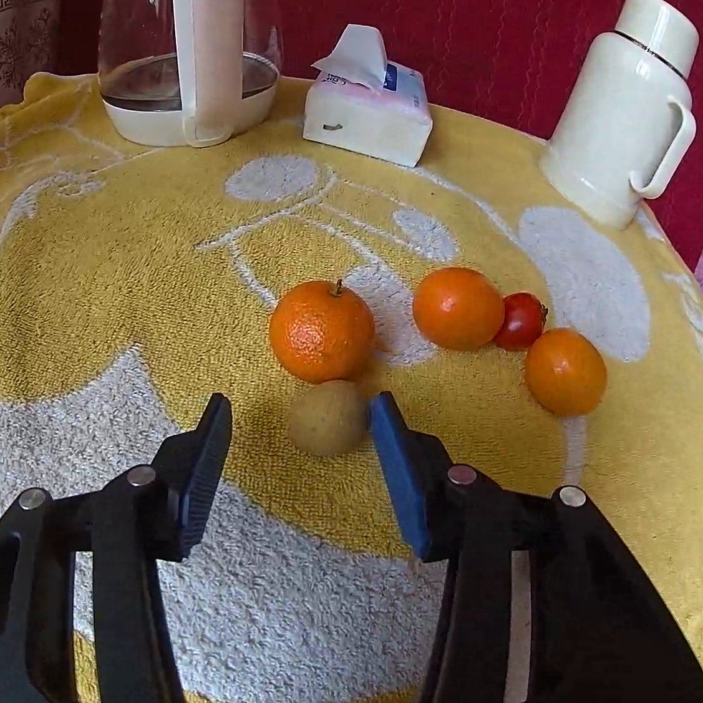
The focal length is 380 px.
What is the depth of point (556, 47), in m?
0.506
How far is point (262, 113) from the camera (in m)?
0.280
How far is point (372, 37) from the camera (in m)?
0.281
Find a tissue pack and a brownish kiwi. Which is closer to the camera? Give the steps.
Tissue pack: at (368, 108), depth ~ 24.5 cm
Brownish kiwi: at (325, 418), depth ~ 11.9 cm
Compare the depths: 11.9 < 24.5
Answer: brownish kiwi
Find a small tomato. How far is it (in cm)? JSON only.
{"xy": [522, 320], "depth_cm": 15.8}
